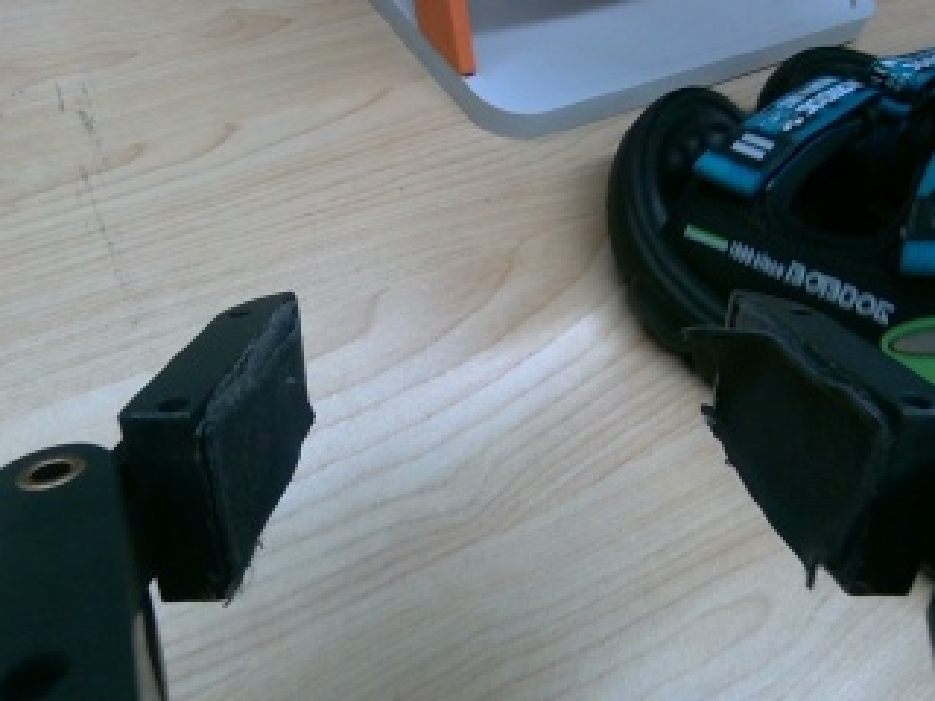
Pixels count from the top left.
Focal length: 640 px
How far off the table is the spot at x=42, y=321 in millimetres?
About 0 mm.

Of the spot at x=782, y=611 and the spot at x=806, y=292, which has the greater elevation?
The spot at x=806, y=292.

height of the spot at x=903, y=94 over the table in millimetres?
About 68 mm.

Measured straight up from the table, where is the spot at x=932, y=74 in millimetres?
About 72 mm.

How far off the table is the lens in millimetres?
About 164 mm.

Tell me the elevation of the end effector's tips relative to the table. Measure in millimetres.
About 78 mm.

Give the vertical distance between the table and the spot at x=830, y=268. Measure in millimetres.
About 51 mm.

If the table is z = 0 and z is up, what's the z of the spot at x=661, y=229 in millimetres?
About 27 mm.

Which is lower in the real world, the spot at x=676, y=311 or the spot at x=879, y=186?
The spot at x=676, y=311.

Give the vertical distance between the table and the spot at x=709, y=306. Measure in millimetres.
About 23 mm.

